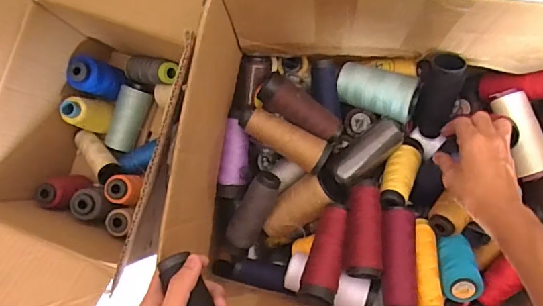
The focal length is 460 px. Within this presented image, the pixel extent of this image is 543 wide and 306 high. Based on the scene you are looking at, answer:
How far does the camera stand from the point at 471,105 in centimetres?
67.6

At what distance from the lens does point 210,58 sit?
50.1cm

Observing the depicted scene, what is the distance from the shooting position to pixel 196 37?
1.505 ft

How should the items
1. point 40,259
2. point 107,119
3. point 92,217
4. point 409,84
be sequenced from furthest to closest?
point 107,119 > point 92,217 > point 409,84 > point 40,259

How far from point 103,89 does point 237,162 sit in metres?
0.252

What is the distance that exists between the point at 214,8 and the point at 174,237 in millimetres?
243

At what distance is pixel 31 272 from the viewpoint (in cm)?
52.9

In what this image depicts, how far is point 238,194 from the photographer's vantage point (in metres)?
0.636

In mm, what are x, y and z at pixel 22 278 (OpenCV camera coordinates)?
(-281, 141, 525)

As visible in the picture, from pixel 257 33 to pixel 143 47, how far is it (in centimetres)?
23.7

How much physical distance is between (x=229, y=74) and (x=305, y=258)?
25.3 cm

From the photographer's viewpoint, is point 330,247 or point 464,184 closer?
point 464,184

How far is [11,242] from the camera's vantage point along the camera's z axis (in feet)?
1.758

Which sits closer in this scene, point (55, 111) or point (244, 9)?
point (244, 9)

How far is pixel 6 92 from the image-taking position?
58.6 centimetres

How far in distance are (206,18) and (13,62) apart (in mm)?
282

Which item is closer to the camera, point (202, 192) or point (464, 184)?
point (464, 184)

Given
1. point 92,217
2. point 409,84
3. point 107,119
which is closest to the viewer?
point 409,84

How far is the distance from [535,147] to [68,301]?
57.7 centimetres

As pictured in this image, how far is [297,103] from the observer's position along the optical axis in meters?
0.571

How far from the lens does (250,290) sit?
59.8cm

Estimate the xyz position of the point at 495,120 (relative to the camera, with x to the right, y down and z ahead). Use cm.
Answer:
(25.0, -3.6, 51.9)

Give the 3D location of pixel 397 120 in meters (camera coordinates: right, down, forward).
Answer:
(0.166, -0.043, 0.611)
